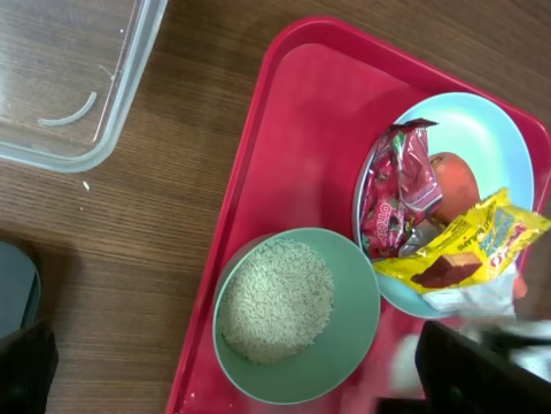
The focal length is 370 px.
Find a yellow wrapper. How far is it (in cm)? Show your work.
Position in the image: (489, 234)
Opposite edges: (451, 223), (484, 281)
Size in the image = sqrt((484 - 451)**2 + (281 - 223)**2) = 67 px
True size ~ 4.4 cm
Depth = focal length * true size / size in the image = 370 * 4.4 / 67 = 24.3 cm
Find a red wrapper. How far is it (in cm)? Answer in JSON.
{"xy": [403, 194], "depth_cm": 26.9}
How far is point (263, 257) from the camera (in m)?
0.27
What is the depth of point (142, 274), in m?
0.26
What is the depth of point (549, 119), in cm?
35.7
